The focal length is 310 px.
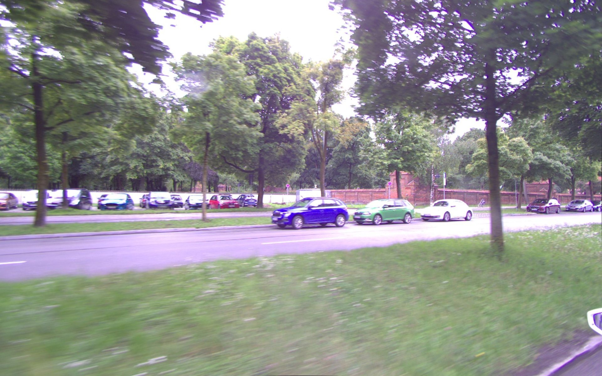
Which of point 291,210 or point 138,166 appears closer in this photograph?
point 291,210

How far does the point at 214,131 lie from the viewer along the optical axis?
15.9m

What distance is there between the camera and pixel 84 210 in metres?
18.3

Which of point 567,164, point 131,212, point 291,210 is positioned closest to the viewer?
point 291,210

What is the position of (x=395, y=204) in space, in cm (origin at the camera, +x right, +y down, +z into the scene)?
(562, 85, 1876)

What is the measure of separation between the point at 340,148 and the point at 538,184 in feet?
122

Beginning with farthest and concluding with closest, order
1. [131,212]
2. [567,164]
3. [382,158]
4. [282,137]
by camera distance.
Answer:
[567,164] → [282,137] → [382,158] → [131,212]

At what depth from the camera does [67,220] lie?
1395cm

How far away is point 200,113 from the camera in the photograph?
49.3ft

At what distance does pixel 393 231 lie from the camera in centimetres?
1253

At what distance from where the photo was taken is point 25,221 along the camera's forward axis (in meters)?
13.2

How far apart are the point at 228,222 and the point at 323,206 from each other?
4917mm

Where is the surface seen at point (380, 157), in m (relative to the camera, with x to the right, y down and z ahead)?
(5.36, -2.21, 21.38)

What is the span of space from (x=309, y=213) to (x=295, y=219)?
0.84 m

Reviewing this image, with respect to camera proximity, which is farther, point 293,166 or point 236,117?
point 293,166

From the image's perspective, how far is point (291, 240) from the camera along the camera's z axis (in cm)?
982

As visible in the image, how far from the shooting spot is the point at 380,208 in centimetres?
1800

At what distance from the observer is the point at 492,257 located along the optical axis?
19.3ft

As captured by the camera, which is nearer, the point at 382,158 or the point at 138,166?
the point at 382,158

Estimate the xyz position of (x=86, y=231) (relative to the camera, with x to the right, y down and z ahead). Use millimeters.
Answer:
(-8730, 1594, 12402)

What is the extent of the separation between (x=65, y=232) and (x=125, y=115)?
17.4 feet

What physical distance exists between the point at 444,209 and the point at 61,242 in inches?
800

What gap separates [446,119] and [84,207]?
21675mm
